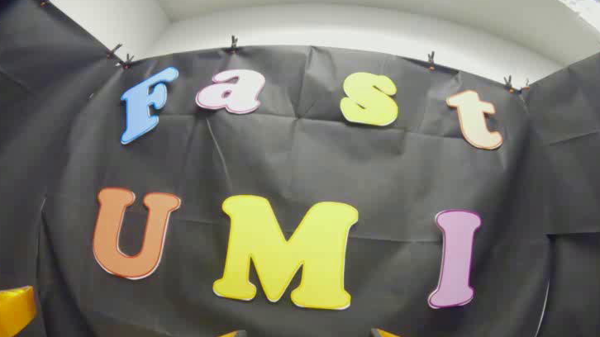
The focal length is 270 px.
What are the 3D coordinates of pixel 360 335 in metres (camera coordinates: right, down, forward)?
(0.152, 0.460, 0.521)

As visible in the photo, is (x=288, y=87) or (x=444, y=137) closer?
(x=444, y=137)

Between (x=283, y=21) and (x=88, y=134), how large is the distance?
1.210 metres

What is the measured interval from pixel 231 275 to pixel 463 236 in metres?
0.636

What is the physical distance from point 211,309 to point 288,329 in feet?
0.670

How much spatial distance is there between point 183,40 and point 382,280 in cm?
155.6

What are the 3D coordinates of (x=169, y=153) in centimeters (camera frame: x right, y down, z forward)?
(-40.0, -6.9, 75.1)

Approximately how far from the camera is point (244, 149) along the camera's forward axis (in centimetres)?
75.6

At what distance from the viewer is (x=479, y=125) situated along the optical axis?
0.819 metres

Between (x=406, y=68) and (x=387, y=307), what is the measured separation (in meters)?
0.999

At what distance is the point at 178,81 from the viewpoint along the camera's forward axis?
0.896m

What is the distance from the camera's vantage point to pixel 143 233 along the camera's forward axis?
63.0cm

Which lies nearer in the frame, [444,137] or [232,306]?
[232,306]

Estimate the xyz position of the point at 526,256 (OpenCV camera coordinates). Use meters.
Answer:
(0.721, 0.265, 0.566)

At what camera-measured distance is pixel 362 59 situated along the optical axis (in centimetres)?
100.3

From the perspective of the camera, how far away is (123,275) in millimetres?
566

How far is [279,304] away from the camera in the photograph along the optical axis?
0.561 meters

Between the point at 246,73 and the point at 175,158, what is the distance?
449 millimetres

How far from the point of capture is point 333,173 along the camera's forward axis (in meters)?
0.732

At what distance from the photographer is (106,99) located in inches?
32.80

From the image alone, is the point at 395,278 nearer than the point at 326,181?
Yes
